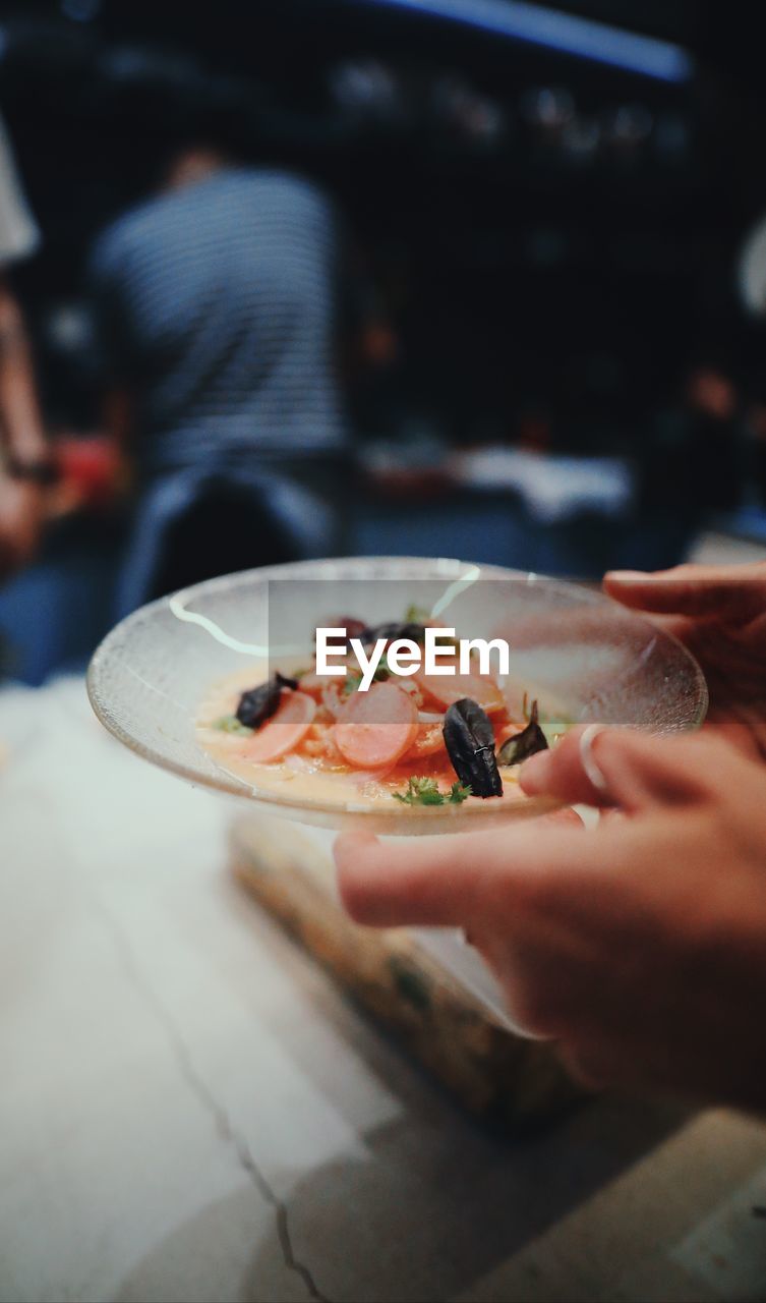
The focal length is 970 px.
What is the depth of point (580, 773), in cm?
46.4
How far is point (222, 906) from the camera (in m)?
0.845
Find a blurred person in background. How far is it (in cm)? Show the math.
Pixel: (223, 365)
Endpoints: (195, 88), (227, 568)
Span in the image = √((227 − 195)² + (568 − 88)²) = 481 px
Actual span ≈ 85.0 cm
Distance from the camera = focal length × actual span / span in the image = 970 × 85.0 / 481 = 171.4 cm
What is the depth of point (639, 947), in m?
0.421
